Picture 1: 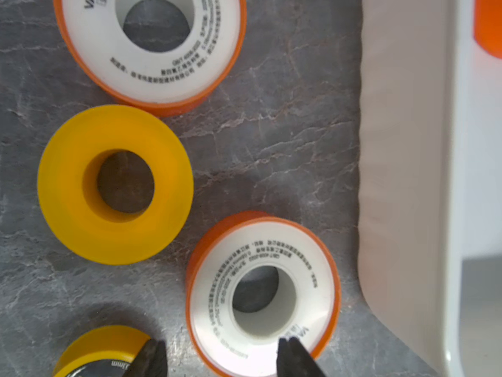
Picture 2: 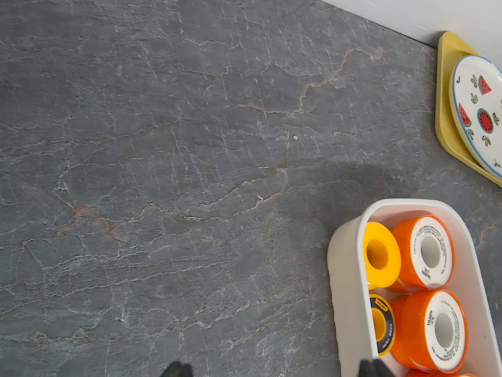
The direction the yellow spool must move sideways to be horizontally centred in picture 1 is right.
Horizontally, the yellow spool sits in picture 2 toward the right.
